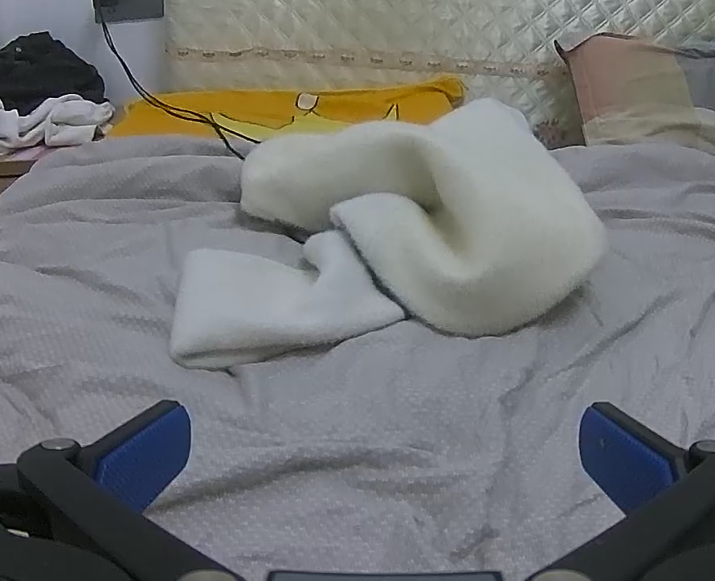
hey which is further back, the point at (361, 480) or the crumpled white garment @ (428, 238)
Farther: the crumpled white garment @ (428, 238)

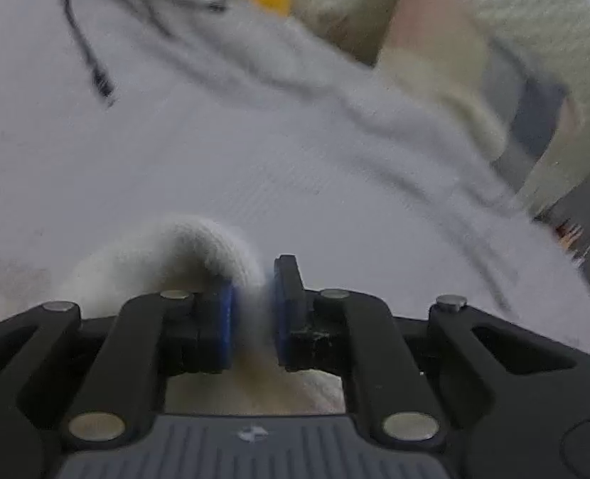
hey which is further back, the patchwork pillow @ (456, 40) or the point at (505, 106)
Farther: the point at (505, 106)

